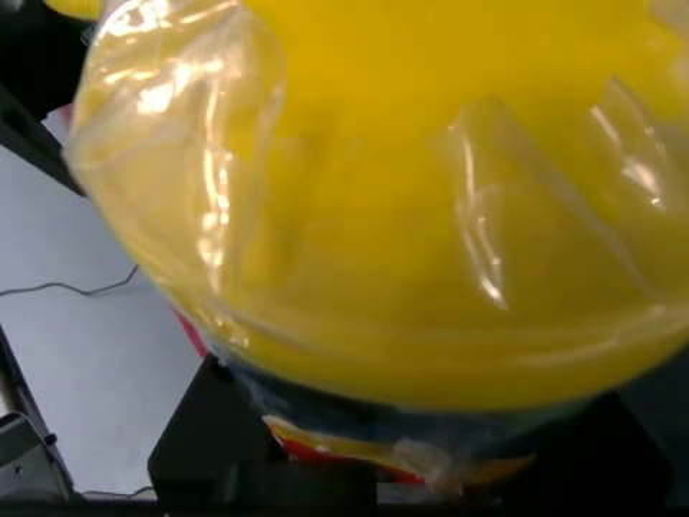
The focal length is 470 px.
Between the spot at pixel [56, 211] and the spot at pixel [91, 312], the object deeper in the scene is the spot at pixel [56, 211].
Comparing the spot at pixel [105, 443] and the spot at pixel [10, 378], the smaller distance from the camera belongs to the spot at pixel [10, 378].
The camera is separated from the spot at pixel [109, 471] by 110 cm.
